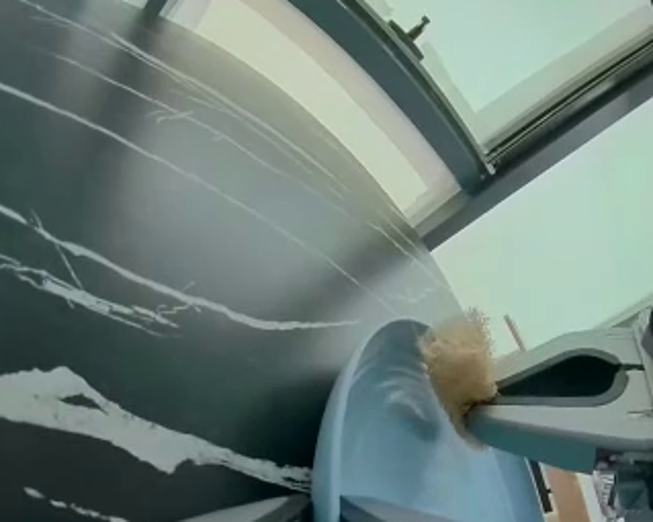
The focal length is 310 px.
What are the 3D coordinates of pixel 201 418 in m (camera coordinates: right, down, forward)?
(-0.043, 0.052, 0.091)

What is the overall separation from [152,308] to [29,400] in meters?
0.054

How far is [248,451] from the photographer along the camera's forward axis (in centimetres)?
9.4

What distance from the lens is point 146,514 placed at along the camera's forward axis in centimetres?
5.8

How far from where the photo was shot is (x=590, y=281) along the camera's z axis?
1324 mm

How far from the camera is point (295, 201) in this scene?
10.28 inches

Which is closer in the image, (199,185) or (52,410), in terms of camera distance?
(52,410)

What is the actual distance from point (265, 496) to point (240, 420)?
0.097 ft

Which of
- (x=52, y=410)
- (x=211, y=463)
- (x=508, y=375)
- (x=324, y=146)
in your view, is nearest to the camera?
(x=52, y=410)

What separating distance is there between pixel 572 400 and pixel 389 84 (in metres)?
0.784

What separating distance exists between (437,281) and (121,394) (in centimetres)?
45.6

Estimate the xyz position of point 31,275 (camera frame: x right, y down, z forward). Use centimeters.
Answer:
(-9.6, -0.2, 7.9)

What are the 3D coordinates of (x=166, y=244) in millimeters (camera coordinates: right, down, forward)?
(-71, -10, 132)

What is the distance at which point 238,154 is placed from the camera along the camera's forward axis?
24.3 centimetres

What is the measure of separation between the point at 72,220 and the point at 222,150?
0.461 ft

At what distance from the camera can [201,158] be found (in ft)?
0.657

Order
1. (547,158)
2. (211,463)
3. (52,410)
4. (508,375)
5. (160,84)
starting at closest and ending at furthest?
(52,410) < (211,463) < (508,375) < (160,84) < (547,158)

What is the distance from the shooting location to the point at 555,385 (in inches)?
6.13

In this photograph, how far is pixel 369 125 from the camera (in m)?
0.846

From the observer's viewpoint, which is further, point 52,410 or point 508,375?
point 508,375

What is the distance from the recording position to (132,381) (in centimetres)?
8.3

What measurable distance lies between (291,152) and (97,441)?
1.042ft
